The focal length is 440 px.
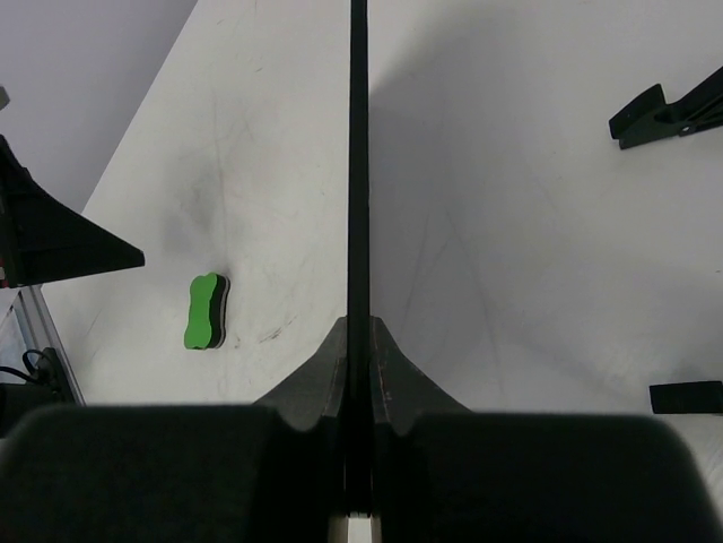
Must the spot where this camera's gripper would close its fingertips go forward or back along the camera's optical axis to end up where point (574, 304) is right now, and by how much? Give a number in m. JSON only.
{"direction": "forward", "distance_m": 0.100}

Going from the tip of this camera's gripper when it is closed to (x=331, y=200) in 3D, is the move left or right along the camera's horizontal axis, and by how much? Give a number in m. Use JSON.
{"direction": "left", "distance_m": 0.026}

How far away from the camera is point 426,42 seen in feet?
1.213

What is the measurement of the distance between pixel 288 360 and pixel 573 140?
0.261 meters

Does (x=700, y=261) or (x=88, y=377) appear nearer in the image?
(x=700, y=261)

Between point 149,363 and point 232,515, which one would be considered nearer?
point 232,515

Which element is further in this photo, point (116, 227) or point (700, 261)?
point (116, 227)

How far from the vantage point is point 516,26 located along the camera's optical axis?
0.324 metres

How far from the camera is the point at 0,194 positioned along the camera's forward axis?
28.0cm

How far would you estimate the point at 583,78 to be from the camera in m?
0.283

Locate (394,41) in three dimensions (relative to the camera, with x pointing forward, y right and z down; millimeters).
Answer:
(393, 29, -211)

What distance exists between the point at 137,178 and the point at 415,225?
0.465 m

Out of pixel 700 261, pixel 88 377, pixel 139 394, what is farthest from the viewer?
pixel 88 377

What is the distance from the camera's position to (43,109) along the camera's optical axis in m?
0.649

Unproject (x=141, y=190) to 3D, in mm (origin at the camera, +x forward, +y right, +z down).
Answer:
(593, -299, -117)

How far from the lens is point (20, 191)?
290 mm

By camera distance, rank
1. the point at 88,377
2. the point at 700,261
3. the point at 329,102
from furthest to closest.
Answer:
the point at 88,377 → the point at 329,102 → the point at 700,261

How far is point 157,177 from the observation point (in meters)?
0.577

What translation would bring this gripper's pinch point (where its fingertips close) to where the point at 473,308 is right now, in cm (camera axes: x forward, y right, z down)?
(13.3, 7.3, 0.2)

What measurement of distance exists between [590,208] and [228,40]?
0.514 metres

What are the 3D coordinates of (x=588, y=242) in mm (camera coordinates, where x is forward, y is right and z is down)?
(254, 131, -20)

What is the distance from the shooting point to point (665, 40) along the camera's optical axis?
26.1 centimetres

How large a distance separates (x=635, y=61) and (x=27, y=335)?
2.724 ft

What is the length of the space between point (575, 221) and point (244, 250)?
29.7 cm

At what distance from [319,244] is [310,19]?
27.4 centimetres

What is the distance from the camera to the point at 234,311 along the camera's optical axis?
1.366 ft

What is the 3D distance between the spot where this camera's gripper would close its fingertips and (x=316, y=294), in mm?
216
